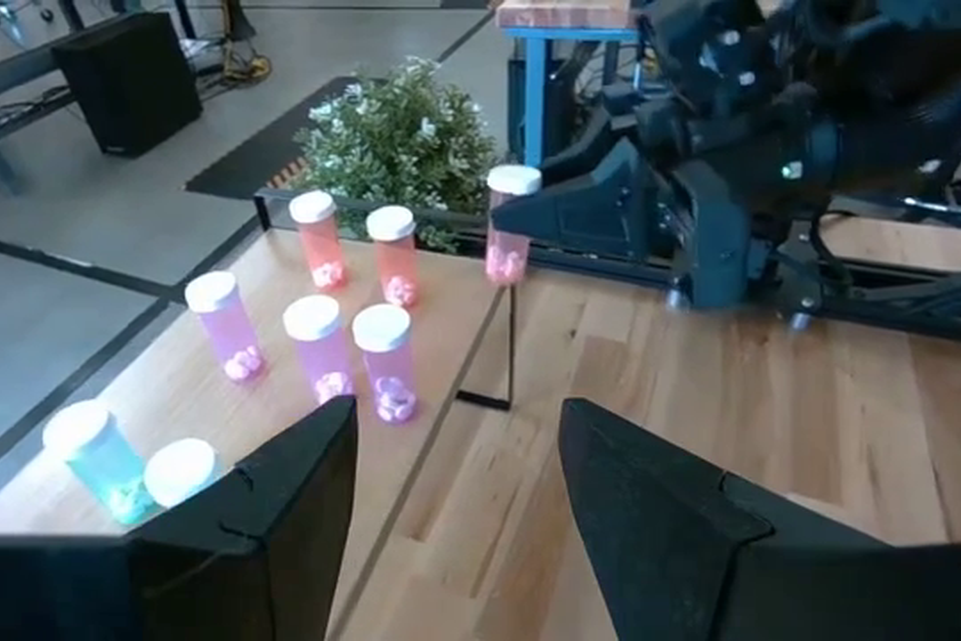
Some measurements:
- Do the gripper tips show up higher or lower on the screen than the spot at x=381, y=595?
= higher
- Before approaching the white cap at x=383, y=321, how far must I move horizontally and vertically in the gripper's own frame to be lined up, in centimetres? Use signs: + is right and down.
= -2.6, 3.4
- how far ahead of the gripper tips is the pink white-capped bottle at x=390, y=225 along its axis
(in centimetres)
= 23.6
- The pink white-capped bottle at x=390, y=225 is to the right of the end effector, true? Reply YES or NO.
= NO
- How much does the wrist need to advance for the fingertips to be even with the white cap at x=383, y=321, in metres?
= 0.156
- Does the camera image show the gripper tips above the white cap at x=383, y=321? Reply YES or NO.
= NO
